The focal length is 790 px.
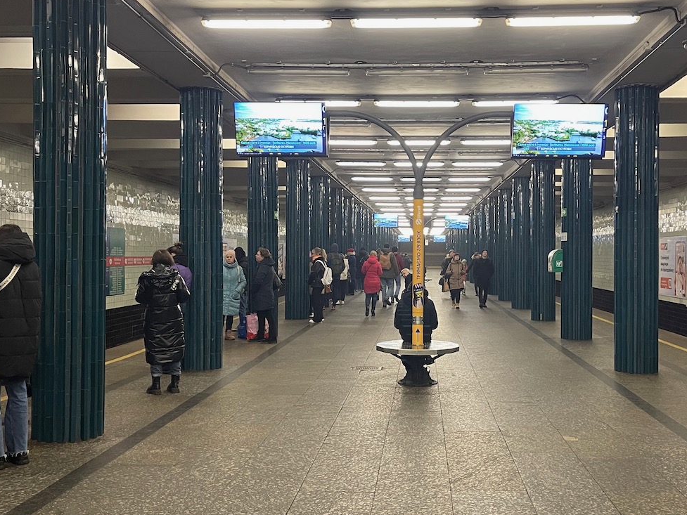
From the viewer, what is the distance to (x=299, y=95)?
1154 cm

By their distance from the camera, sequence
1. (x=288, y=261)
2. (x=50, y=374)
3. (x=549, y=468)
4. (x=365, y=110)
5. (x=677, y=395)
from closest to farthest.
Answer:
(x=549, y=468)
(x=50, y=374)
(x=677, y=395)
(x=365, y=110)
(x=288, y=261)

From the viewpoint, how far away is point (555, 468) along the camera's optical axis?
527 centimetres

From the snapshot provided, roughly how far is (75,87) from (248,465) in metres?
3.29

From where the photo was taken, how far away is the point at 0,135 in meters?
10.6

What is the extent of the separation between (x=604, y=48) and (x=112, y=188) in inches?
373

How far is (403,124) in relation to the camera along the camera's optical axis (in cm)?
1347

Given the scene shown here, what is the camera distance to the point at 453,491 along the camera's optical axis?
15.7 feet

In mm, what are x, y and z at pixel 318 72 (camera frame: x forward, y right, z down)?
(9854, -308, -2314)

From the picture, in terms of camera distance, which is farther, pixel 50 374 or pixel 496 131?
pixel 496 131

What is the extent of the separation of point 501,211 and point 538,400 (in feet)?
62.7

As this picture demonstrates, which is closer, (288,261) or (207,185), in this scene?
(207,185)

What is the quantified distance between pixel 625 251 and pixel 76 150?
22.0 ft

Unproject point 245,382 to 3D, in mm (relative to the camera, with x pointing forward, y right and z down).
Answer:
(9130, -1120, 1436)

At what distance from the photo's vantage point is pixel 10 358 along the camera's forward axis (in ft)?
18.3

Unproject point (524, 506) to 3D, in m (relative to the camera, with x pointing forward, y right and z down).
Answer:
(4.48, 1.05, 1.44)

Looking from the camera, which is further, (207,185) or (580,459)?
(207,185)

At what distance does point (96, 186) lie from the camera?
662cm

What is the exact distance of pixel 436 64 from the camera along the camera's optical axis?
937 cm

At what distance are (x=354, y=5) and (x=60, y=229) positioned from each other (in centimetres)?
333

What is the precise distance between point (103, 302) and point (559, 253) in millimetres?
12074

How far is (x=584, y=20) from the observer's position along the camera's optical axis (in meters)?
7.52

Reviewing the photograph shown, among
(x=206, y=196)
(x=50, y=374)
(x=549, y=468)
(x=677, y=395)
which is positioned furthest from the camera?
(x=206, y=196)
